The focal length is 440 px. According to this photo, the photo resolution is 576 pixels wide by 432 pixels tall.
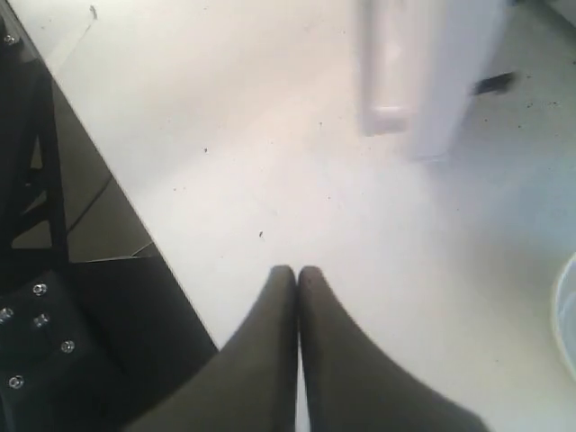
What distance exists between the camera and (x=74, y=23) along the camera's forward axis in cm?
45.7

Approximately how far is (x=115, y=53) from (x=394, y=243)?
322 millimetres

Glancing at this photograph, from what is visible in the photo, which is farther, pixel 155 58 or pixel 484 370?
pixel 155 58

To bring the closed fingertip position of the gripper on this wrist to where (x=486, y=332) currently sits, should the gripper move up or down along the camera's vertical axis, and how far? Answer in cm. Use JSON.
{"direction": "down", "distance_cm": 6.6}

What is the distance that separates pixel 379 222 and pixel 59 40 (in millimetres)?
362

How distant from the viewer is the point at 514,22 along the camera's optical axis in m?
0.39

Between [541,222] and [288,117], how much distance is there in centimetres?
22.7

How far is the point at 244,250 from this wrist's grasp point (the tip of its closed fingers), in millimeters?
235

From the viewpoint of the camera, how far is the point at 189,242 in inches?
14.01

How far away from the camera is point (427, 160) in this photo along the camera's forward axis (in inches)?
15.06

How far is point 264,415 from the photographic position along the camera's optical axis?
0.06 m

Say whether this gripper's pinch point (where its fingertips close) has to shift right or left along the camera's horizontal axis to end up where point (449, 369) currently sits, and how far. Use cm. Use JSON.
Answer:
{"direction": "right", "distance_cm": 11.5}

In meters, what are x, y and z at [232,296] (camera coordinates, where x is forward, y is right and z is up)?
(0.338, -0.041, -0.076)

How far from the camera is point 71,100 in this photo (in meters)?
0.42

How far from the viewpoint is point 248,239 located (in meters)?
0.36

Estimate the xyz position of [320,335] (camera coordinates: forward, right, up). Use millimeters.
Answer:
(88, 7, -27)

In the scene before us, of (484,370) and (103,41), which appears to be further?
(103,41)

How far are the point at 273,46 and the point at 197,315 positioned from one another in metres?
0.26

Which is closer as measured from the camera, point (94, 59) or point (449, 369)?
point (449, 369)

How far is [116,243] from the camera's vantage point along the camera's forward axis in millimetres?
395

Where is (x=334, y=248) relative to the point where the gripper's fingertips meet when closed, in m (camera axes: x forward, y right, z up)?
(0.232, 0.038, -0.009)

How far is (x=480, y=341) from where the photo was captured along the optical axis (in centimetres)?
32.2

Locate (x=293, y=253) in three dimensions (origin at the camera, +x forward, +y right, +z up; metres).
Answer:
(0.350, 0.006, -0.044)

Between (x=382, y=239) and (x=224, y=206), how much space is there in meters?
0.13

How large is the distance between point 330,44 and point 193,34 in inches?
5.41
